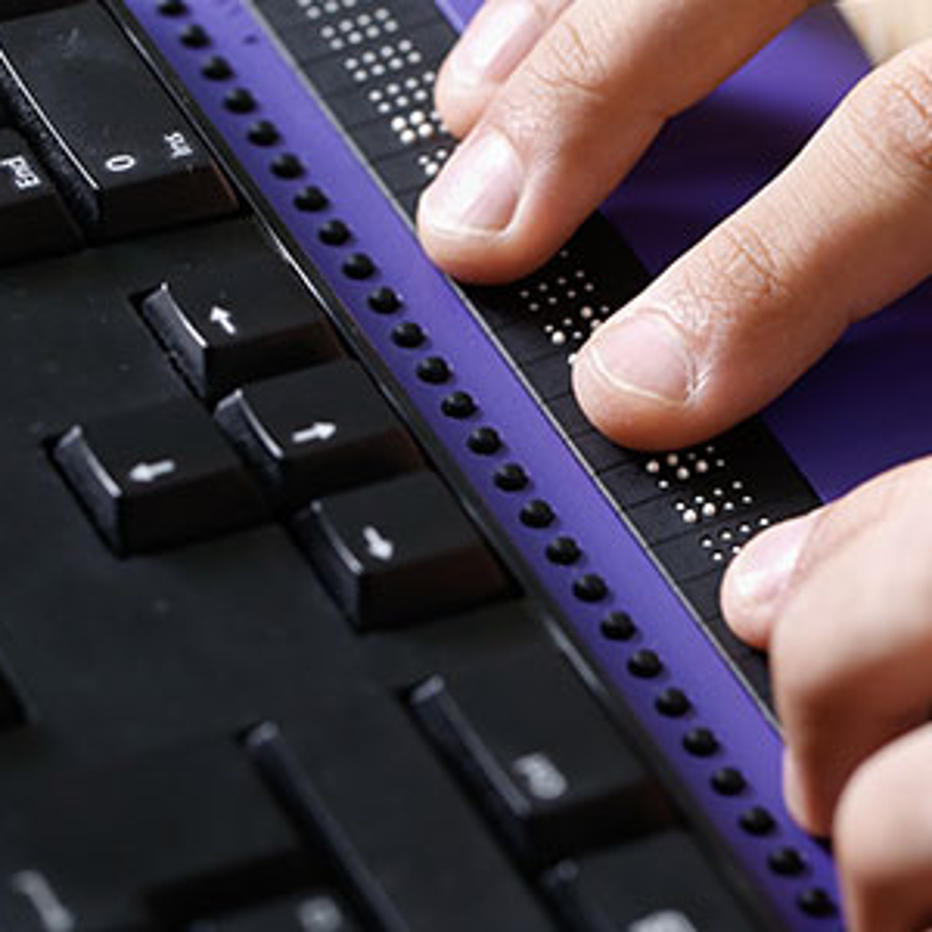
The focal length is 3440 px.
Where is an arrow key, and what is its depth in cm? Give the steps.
Pixel: (399, 551)
Endpoints: (296, 529), (507, 579)
Apparent size = √((507 − 296)² + (579 − 529)²) = 217 px
Actual size ≈ 1.8 cm
Distance = focal length × actual size / apparent size = 3440 × 1.8 / 217 = 28.5 cm
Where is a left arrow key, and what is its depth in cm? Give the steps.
Pixel: (156, 476)
Endpoints: (54, 455), (265, 504)
Apparent size = √((265 − 54)² + (504 − 455)²) = 217 px
Actual size ≈ 1.8 cm
Distance = focal length × actual size / apparent size = 3440 × 1.8 / 217 = 28.5 cm
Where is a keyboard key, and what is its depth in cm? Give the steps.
Pixel: (542, 753)
Endpoints: (442, 675), (638, 834)
Apparent size = √((638 − 442)² + (834 − 675)²) = 252 px
Actual size ≈ 2.0 cm
Distance = focal length × actual size / apparent size = 3440 × 2.0 / 252 = 27.3 cm
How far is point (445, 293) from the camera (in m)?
0.317
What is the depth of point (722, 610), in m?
0.292
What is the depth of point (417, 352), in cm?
31.0
